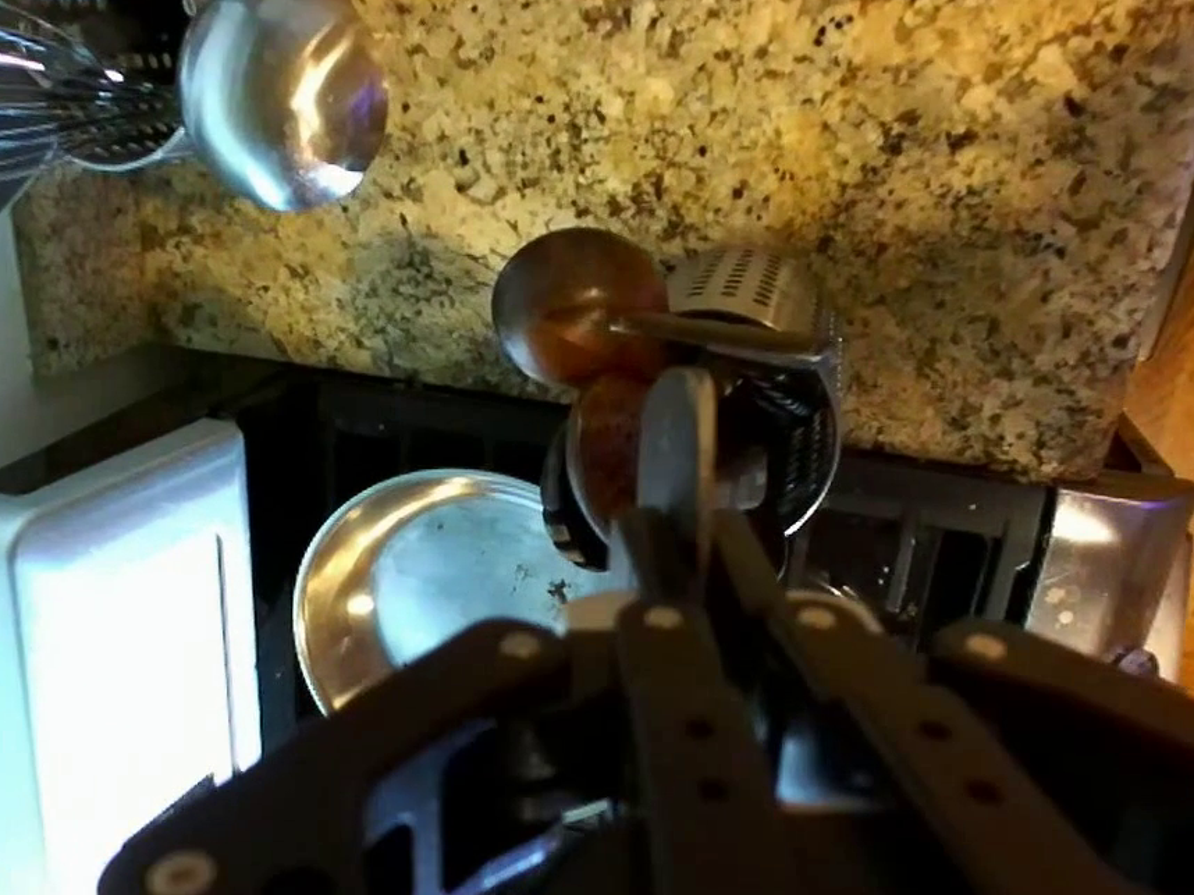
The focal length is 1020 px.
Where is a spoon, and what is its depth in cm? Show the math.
Location: (281, 77)
Endpoints: (181, 103), (386, 103)
Apparent size = 386 − 181 = 205 px
Real size ≈ 8.4 cm
Distance from the camera = focal length × real size ÷ apparent size = 1020 × 8.4 ÷ 205 = 41.8 cm
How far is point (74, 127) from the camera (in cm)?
49.8
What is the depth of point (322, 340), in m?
0.71
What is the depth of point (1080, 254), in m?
0.55
